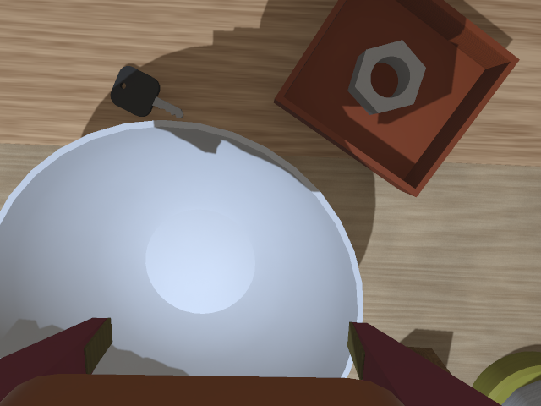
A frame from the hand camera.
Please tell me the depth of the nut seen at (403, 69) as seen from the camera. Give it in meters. About 0.228 meters
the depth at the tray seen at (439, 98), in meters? About 0.244 meters
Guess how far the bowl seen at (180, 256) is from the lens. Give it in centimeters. About 26.1 centimeters
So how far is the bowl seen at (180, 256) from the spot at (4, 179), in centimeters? About 13.4 centimeters
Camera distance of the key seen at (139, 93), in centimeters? About 24.1 centimeters
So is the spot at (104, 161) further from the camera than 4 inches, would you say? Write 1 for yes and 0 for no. 1
